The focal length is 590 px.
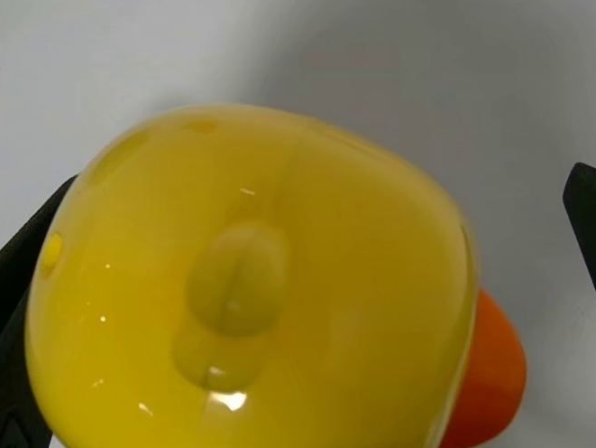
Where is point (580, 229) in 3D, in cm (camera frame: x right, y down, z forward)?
(5.3, 0.1, 11.0)

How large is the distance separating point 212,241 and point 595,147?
0.484 ft

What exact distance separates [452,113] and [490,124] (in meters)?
0.012

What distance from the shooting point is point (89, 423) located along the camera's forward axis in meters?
0.062

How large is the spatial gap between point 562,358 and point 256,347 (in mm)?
135

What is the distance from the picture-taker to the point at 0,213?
0.558 ft

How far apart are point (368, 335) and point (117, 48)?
0.461 feet

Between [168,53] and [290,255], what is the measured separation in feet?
0.424

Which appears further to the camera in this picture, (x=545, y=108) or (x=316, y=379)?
(x=545, y=108)

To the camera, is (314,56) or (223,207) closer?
(223,207)

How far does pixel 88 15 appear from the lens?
175 mm

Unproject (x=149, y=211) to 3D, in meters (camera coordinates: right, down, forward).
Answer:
(-0.017, -0.001, 0.065)

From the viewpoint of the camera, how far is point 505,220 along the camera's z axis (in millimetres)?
171

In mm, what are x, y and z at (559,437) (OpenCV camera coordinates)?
(73, 60, 166)

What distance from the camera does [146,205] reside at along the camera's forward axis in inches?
2.59

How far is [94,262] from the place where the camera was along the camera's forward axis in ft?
0.210

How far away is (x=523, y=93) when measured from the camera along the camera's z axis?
173 mm

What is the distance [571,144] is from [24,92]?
163 millimetres

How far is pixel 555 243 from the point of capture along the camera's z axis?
0.170 metres

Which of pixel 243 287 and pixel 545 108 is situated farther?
pixel 545 108

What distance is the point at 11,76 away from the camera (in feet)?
0.570
